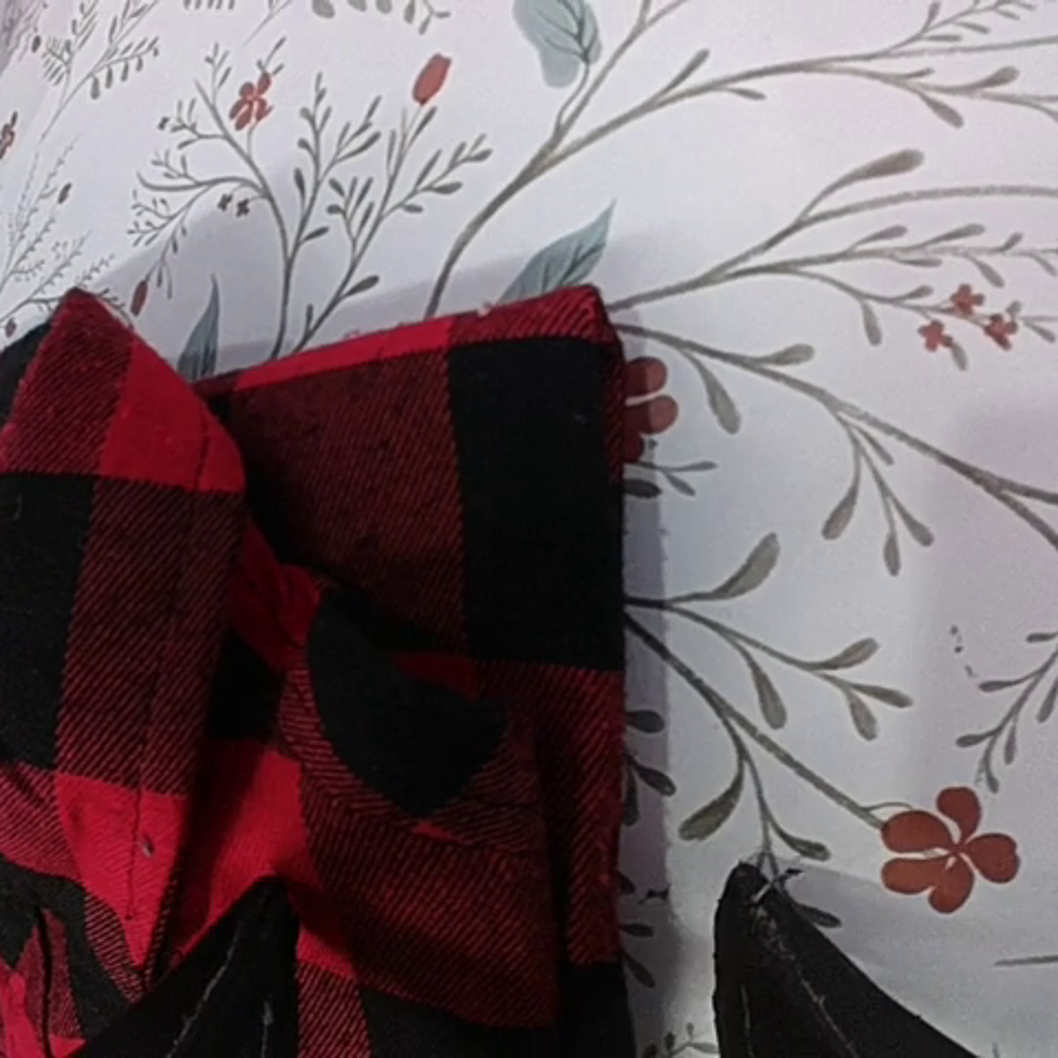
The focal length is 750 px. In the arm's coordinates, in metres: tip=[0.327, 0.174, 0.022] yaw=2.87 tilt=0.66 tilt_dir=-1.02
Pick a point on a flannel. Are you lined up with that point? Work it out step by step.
Flannel: pixel (303, 596)
Where the gripper would land if it went straight down: (505, 909)
Error right in the picture: about -0.028 m
Error up in the picture: about 0.043 m
Picture right, in the arm's axes = (cos(yaw), sin(yaw)) = (cos(2.87), sin(2.87)) = (-0.963, 0.268)
Picture up, in the arm's axes = (-sin(yaw), cos(yaw)) = (-0.268, -0.963)
Move = error right * picture right + error up * picture up = -0.028 * (-0.963, 0.268) + 0.043 * (-0.268, -0.963) = (0.015, -0.049) m
Target = tip + move = (0.327, 0.174) + (0.015, -0.049) = (0.342, 0.125) m
Length of the move = sqrt(0.015^2 + (-0.049)^2) = 0.051 m
Lined up (within 0.02 m)? 0.051 >= 0.02, so no
